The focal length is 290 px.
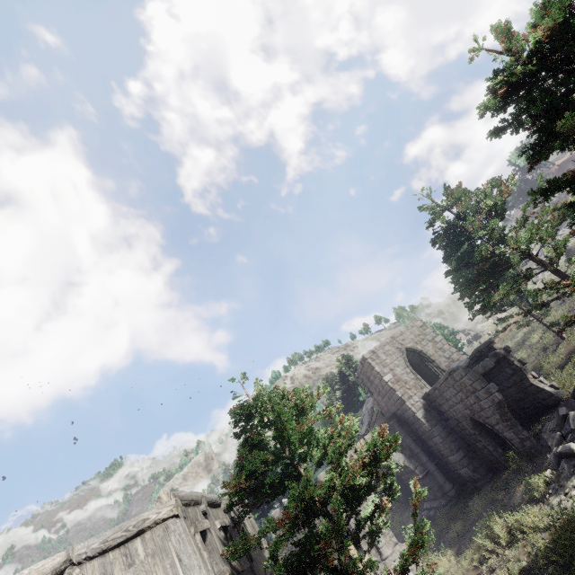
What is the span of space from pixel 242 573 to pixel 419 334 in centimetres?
1880

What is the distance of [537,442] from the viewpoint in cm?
1341

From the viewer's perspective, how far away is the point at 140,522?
21.4 feet

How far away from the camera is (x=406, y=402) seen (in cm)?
1934

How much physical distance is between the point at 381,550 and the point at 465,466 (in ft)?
22.4

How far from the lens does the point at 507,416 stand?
45.5 ft

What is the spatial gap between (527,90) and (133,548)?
13.9 metres

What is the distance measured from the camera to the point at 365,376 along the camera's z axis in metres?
23.2

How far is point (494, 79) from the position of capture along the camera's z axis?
7453 mm

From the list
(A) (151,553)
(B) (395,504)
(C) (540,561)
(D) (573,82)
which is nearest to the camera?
(A) (151,553)

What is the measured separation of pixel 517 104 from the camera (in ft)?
24.1

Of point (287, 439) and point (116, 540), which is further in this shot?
point (287, 439)

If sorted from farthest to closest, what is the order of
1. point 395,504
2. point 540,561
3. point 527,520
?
point 395,504 > point 527,520 > point 540,561

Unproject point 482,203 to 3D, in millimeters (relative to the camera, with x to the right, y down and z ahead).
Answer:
(9007, -3890, 13312)

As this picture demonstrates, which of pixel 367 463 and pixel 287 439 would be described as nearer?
pixel 367 463

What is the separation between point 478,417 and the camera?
51.0 ft

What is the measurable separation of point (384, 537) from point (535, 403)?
38.0 ft

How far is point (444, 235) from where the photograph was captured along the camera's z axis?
15031 millimetres

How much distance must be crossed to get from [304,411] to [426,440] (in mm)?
14616

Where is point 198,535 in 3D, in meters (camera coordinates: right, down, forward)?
(-2.14, 5.93, 6.87)

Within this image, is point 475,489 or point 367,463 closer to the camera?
point 367,463

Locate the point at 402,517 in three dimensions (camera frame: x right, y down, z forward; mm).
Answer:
(9399, 18762, 23406)

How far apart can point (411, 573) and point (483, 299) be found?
14.9m
